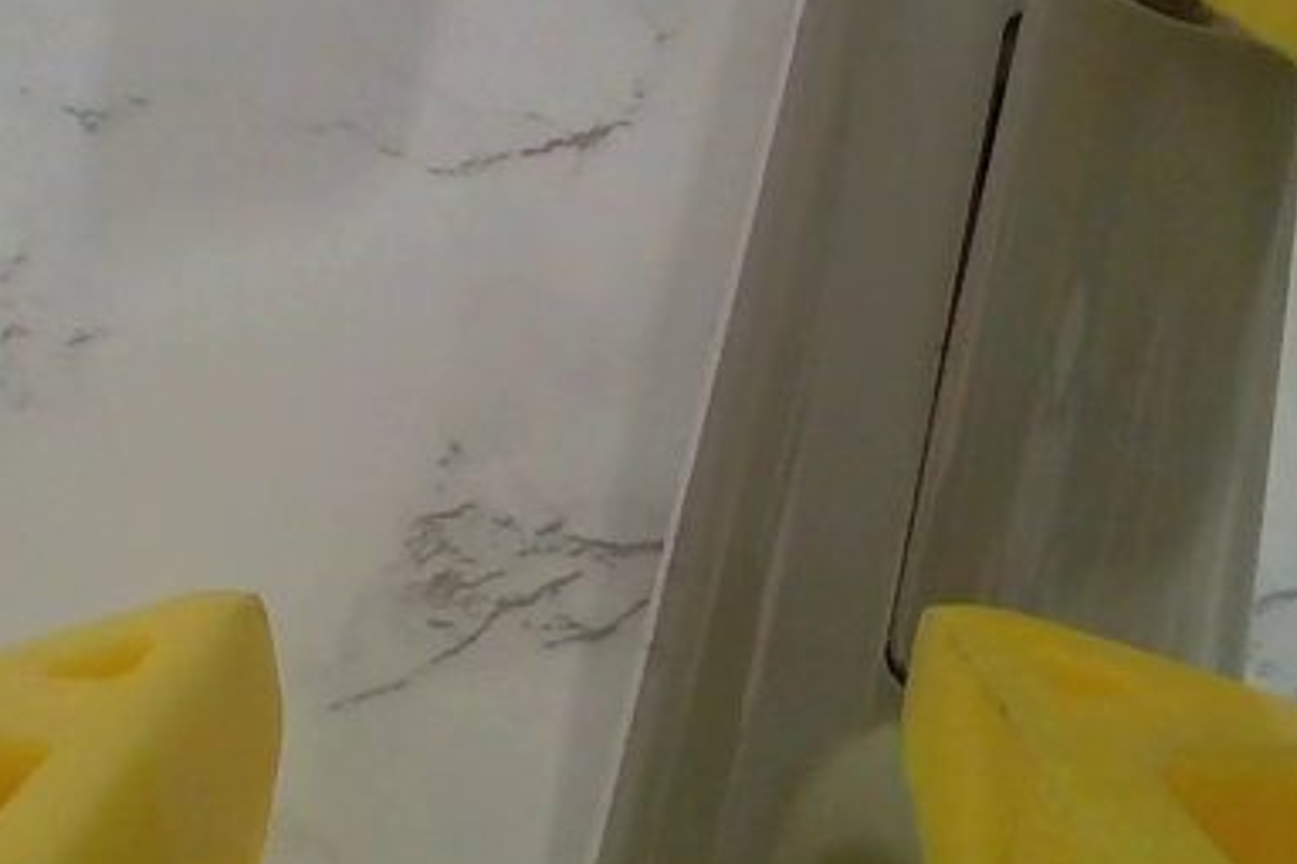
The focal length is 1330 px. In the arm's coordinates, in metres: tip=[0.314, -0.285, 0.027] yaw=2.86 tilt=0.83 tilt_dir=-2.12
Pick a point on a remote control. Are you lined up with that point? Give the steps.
Remote control: at (1065, 296)
Spot straight below the gripper: (545, 662)
Offset right in the picture ~ 0.036 m
Offset up in the picture ~ 0.028 m
Picture right, in the arm's axes = (cos(yaw), sin(yaw)) = (cos(2.86), sin(2.86)) = (-0.961, 0.278)
Picture up, in the arm's axes = (-sin(yaw), cos(yaw)) = (-0.278, -0.961)
Move = offset right * picture right + offset up * picture up = 0.036 * (-0.961, 0.278) + 0.028 * (-0.278, -0.961) = (-0.042, -0.017) m
Target = tip + move = (0.314, -0.285) + (-0.042, -0.017) = (0.272, -0.302) m
Distance to move = sqrt((-0.042)**2 + (-0.017)**2) = 0.045 m
Lined up (within 0.02 m)? 0.045 >= 0.02, so no
